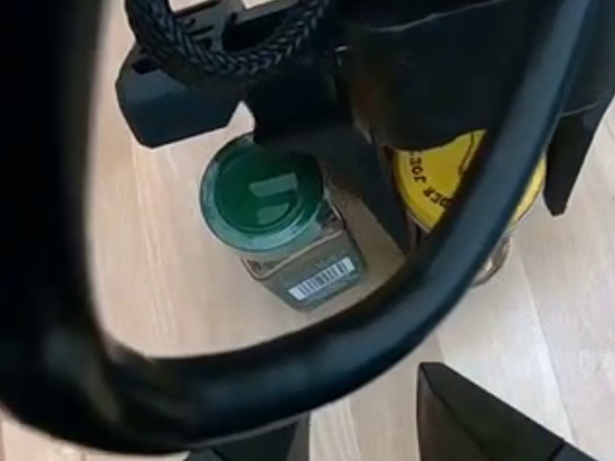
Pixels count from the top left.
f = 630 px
how far is the spot at pixel (139, 203) from the spot at pixel (316, 249) in real life
Give it in centimetres. approx. 15.0 centimeters
Which is nearer in depth, the spot at pixel (139, 203) or the green-lidded jar at (267, 199)? the green-lidded jar at (267, 199)
distance from camera to the spot at pixel (275, 446)? Give it in centimetres. approx. 7.2 centimeters
